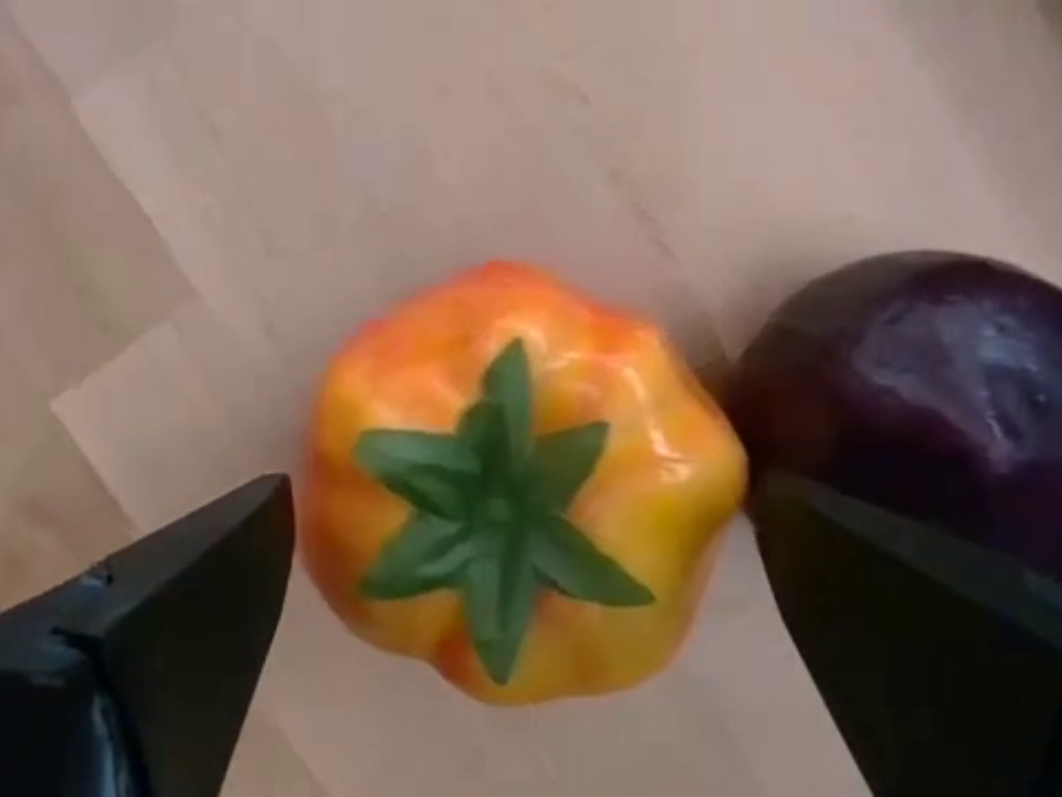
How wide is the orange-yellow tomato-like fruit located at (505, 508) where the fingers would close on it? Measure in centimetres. 6.9
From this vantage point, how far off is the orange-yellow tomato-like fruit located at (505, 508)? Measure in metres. 0.110
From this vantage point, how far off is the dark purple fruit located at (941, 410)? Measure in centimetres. 11.4
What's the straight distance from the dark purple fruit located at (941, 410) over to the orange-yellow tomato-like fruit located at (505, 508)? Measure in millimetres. 72
